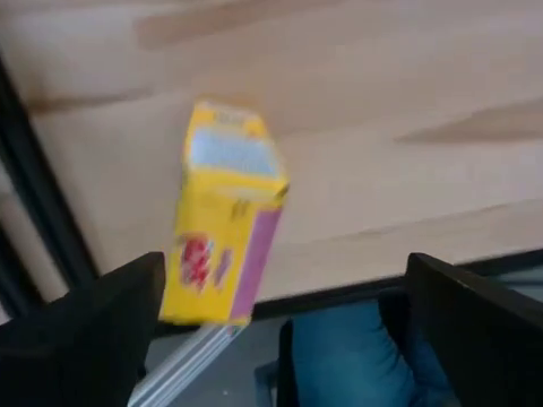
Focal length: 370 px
Determine if the end effector, advanced 0.95 in along its pointing direction, would still be short of the carton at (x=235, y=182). Answer: yes
Could you work out how far sideways the hand needs to shift to line up with the carton (inches)? Digits only. Positive means right. Answer: -0.7
